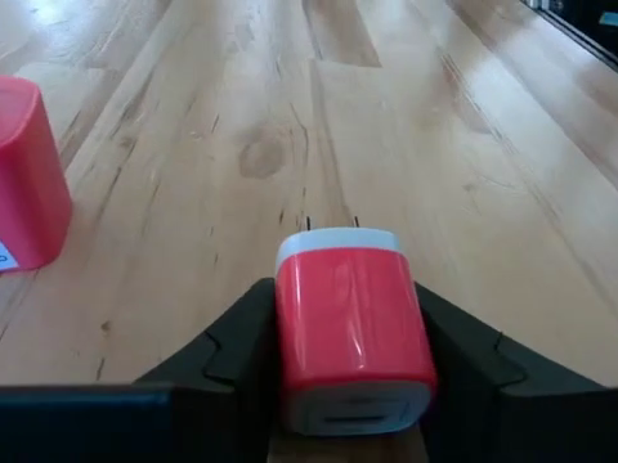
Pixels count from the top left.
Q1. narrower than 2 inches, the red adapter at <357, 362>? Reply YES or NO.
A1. YES

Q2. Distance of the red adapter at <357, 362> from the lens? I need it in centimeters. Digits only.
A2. 7.0

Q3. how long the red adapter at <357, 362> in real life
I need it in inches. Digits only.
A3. 1.7

